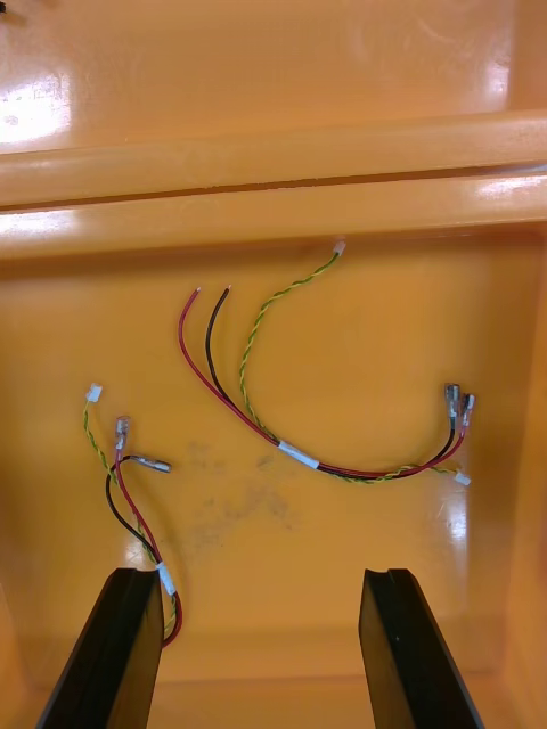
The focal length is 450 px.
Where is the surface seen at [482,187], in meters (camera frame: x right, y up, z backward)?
(0.069, 0.056, -0.140)

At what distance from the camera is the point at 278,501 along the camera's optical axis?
0.246 meters

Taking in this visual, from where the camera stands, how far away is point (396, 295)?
21.5 centimetres

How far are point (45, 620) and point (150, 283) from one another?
0.217 meters

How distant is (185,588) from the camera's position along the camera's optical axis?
0.862 ft

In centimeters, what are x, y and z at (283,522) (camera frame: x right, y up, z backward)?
(1.1, -8.8, -25.0)

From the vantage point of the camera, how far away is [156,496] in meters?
0.245

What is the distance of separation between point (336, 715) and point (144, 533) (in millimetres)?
163

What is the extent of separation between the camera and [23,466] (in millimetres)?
241

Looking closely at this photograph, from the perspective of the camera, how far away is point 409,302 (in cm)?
21.6

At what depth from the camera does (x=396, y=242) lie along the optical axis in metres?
0.208

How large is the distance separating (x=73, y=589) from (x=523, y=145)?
12.02 inches

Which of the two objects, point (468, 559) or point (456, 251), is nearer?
point (456, 251)

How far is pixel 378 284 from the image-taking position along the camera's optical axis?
0.701 feet

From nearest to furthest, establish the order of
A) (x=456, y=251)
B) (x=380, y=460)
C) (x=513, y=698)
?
1. (x=456, y=251)
2. (x=380, y=460)
3. (x=513, y=698)

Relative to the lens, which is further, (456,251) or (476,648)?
(476,648)

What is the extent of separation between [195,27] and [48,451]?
212 millimetres

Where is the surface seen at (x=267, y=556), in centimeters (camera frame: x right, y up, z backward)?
(0.2, -11.0, -25.6)

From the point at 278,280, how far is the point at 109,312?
0.272ft

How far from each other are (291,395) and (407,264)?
8.4cm

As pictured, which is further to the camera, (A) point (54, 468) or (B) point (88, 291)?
(A) point (54, 468)

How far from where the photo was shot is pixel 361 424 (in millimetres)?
233

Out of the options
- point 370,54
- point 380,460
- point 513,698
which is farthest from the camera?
point 513,698
